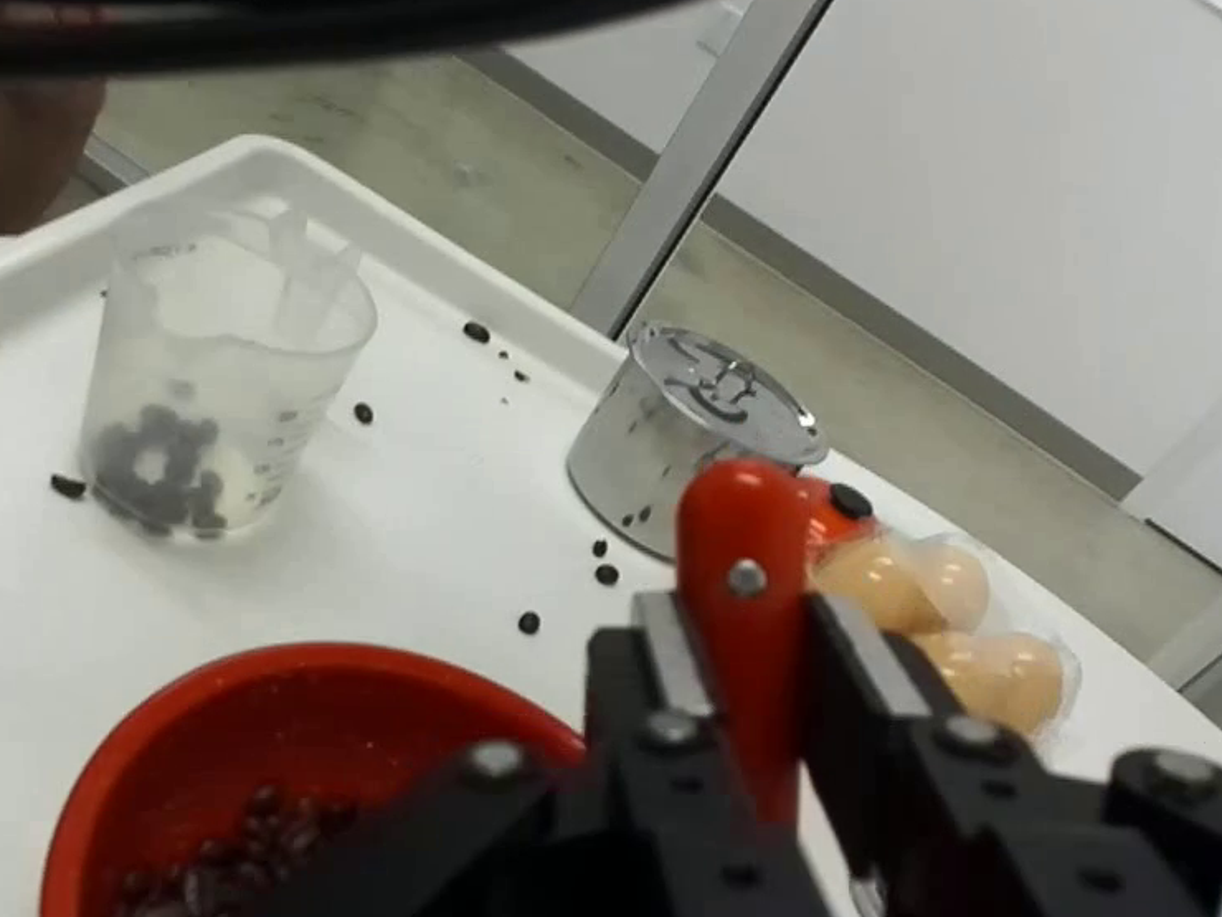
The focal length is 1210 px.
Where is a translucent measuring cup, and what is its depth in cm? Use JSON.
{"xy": [230, 387], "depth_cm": 34.9}
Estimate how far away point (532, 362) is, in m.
0.589
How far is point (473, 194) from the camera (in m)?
2.491
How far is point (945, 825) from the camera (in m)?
0.115
